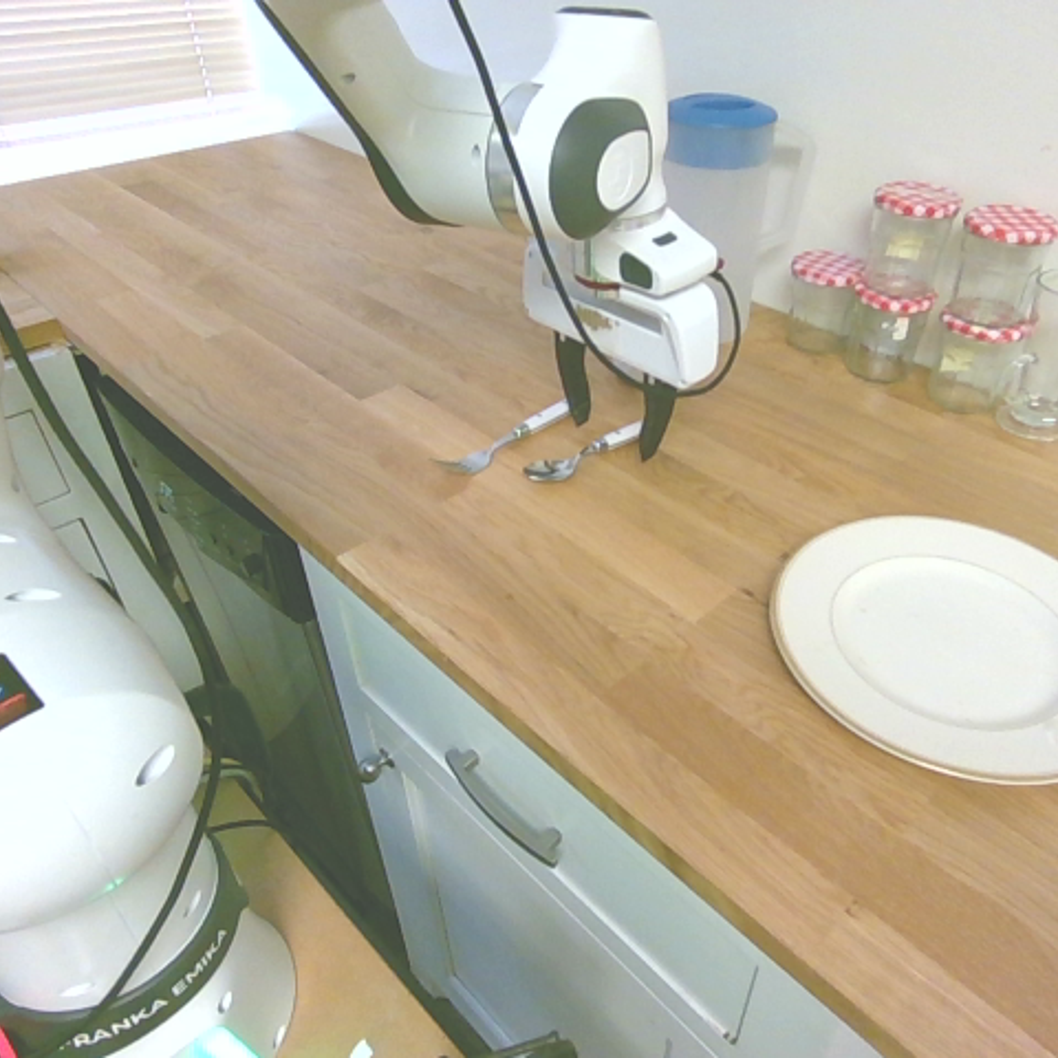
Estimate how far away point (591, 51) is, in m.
0.55
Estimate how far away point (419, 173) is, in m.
0.56
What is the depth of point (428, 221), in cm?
60.9
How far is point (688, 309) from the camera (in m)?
0.64
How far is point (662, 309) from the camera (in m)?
0.64
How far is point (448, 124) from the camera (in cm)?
54.8
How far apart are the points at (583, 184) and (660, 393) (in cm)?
22.0
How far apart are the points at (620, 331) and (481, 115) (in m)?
0.21
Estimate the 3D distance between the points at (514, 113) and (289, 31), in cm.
13.3
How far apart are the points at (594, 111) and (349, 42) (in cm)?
14.4
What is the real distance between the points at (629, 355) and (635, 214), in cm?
11.6
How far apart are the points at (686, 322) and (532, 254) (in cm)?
17.4
